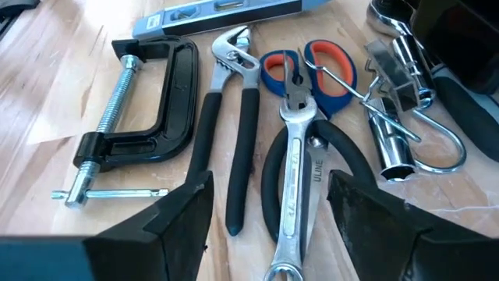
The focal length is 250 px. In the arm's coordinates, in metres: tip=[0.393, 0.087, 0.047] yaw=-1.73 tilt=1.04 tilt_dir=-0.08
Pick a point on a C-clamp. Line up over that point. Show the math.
C-clamp: at (180, 101)
Going straight down, the gripper lands at: (277, 219)
Error right in the image ≈ -0.073 m
Error up in the image ≈ 0.102 m
Image right, in the arm's axes = (cos(yaw), sin(yaw)) = (cos(-1.73), sin(-1.73)) = (-0.159, -0.987)
Image up, in the arm's axes = (-sin(yaw), cos(yaw)) = (0.987, -0.159)
Move = error right × image right + error up × image up = -0.073 × (-0.159, -0.987) + 0.102 × (0.987, -0.159) = (0.112, 0.056) m
Goal = tip + move = (0.393, 0.087) + (0.112, 0.056) = (0.505, 0.143) m
Distance to move = √(0.112² + 0.056²) = 0.125 m
Lined up to begin with (within 0.02 m)? 0.125 ≥ 0.02, so no
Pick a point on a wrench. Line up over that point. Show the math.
Wrench: at (295, 179)
Going straight down, the gripper lands at: (277, 219)
Error right in the image ≈ 0.013 m
Error up in the image ≈ 0.021 m
Image right, in the arm's axes = (cos(yaw), sin(yaw)) = (cos(-1.73), sin(-1.73)) = (-0.159, -0.987)
Image up, in the arm's axes = (-sin(yaw), cos(yaw)) = (0.987, -0.159)
Move = error right × image right + error up × image up = 0.013 × (-0.159, -0.987) + 0.021 × (0.987, -0.159) = (0.019, -0.016) m
Goal = tip + move = (0.393, 0.087) + (0.019, -0.016) = (0.412, 0.071) m
Distance to move = √(0.019² + (-0.016)²) = 0.025 m
Lined up to begin with (within 0.02 m)? 0.025 ≥ 0.02, so no
